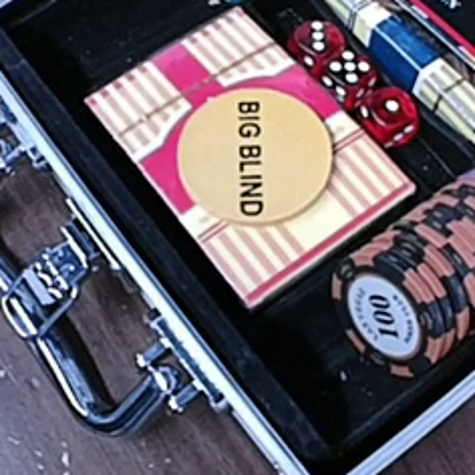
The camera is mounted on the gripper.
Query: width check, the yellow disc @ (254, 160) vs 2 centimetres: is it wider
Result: Yep
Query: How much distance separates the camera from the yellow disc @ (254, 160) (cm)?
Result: 20.1
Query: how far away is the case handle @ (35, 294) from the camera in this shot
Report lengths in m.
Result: 0.201
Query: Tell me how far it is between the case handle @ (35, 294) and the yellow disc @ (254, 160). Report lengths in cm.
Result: 7.7
